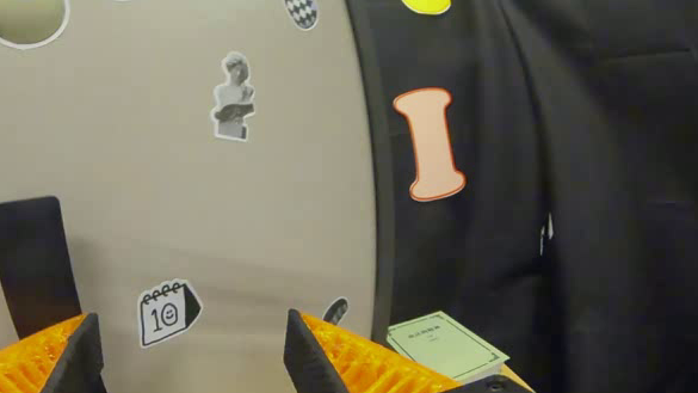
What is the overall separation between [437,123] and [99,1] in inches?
35.75

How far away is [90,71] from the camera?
13.8cm

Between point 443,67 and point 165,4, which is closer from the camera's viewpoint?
point 165,4

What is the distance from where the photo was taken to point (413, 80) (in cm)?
94.1

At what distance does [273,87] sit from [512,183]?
0.907 m

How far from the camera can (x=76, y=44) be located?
130 mm

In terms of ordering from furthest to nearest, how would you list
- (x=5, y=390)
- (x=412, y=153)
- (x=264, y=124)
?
1. (x=412, y=153)
2. (x=264, y=124)
3. (x=5, y=390)

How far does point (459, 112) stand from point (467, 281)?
1.636 ft

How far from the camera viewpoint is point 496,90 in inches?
39.02

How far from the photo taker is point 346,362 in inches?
4.54

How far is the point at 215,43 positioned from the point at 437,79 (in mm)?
855

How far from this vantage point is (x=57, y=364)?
81 mm

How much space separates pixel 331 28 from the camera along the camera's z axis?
0.319m

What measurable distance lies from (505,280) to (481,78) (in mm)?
614

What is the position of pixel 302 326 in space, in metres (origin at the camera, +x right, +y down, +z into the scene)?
(-0.014, 0.056, 0.138)

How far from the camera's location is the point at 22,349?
8.2 cm

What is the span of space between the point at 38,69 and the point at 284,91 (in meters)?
0.173

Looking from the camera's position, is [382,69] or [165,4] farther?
[382,69]

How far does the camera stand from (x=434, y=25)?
957mm

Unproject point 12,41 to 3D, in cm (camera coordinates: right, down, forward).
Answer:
(-13.5, -7.6, 10.1)

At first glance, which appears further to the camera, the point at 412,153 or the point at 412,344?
the point at 412,153

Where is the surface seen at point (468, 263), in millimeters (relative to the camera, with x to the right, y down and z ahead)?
(344, 205, 1021)

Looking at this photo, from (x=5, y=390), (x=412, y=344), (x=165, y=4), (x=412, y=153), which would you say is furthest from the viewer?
(x=412, y=153)
